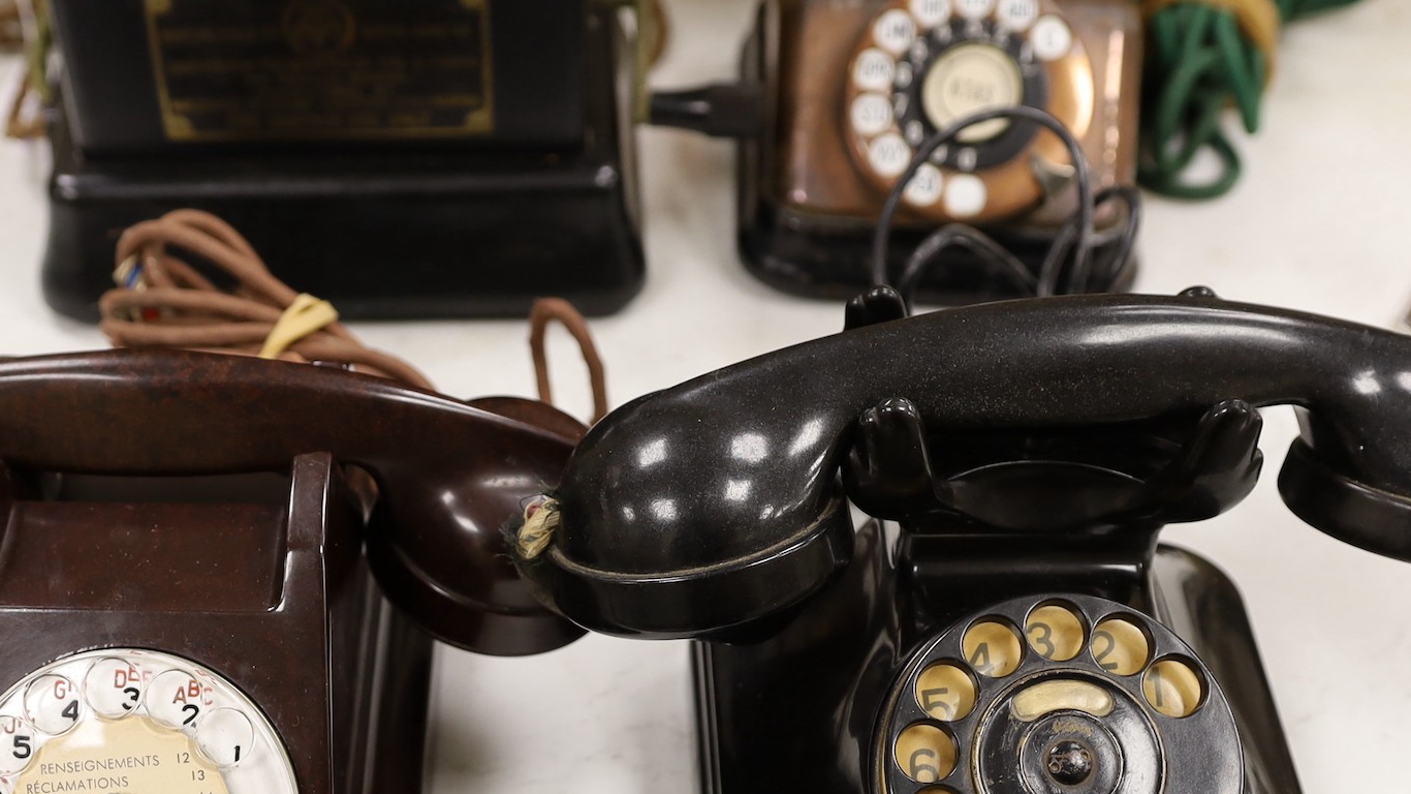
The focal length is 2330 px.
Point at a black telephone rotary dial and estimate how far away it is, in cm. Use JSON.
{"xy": [1060, 772], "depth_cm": 49.2}
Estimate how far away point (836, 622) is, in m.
0.539
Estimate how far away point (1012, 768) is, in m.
0.494
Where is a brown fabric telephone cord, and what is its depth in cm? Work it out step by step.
Location: (269, 308)
Endpoints: (117, 277), (607, 375)
Span in the image = sqrt((607 - 117)^2 + (375 - 277)^2) = 500 px
True span: about 12.9 cm
Depth = focal length * true span / span in the image = 2330 * 12.9 / 500 = 60.1 cm
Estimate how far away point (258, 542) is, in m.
0.508
